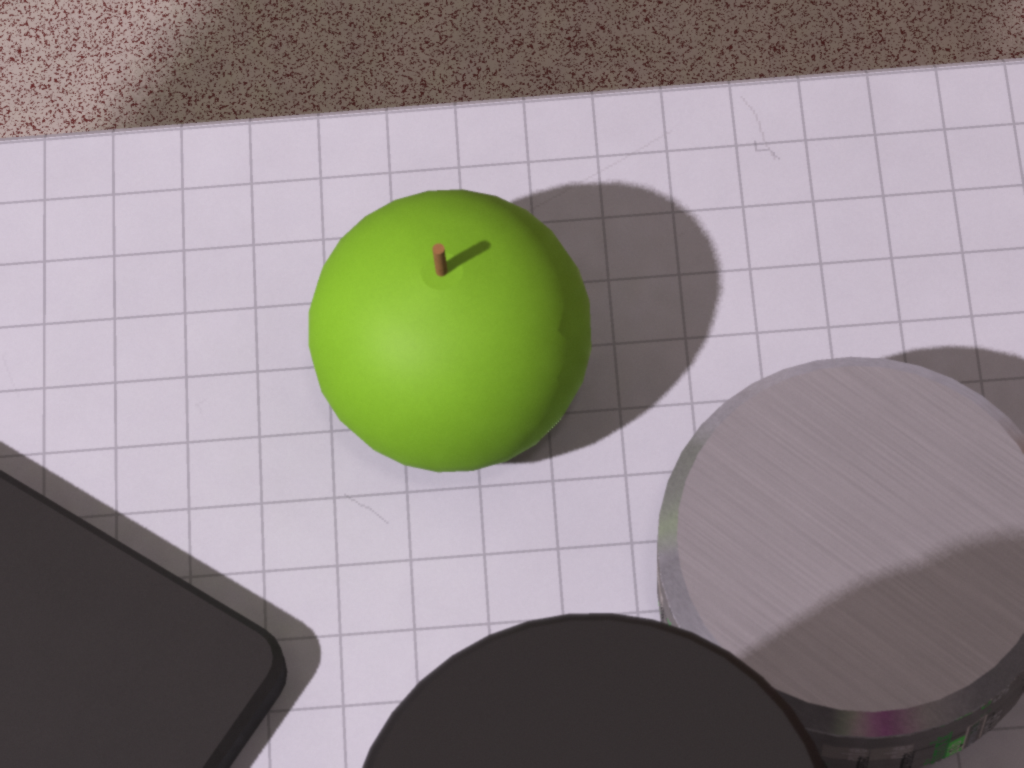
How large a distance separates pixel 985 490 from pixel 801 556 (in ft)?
0.14

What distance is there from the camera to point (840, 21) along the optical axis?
5.910 feet

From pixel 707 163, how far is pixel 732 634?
0.439ft

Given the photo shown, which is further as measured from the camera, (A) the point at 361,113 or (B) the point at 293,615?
(A) the point at 361,113

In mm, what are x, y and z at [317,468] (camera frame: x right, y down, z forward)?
(-43, 19, 659)

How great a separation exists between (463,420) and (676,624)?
6.1cm

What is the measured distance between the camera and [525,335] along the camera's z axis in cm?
61.5

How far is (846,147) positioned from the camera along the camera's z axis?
687 millimetres

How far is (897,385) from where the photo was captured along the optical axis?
2.044 ft

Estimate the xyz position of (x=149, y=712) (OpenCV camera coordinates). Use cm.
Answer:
(-7.7, 7.0, 62.4)

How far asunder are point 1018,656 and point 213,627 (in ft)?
0.56

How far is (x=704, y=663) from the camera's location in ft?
1.58

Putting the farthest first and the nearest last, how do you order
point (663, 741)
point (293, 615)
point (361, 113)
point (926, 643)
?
1. point (361, 113)
2. point (293, 615)
3. point (926, 643)
4. point (663, 741)

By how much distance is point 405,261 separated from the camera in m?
0.62

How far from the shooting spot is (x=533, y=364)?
0.62 meters

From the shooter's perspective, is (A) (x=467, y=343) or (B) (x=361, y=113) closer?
(A) (x=467, y=343)

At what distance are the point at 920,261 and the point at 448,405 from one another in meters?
0.13

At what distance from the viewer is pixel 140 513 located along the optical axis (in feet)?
2.15

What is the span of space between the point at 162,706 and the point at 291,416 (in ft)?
0.25

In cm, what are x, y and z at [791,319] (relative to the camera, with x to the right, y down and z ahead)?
(6.3, -1.5, 66.9)

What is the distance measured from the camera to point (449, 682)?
0.48 meters

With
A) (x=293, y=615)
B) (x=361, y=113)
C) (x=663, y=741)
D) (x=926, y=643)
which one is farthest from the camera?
(x=361, y=113)

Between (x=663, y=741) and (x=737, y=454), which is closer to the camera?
(x=663, y=741)
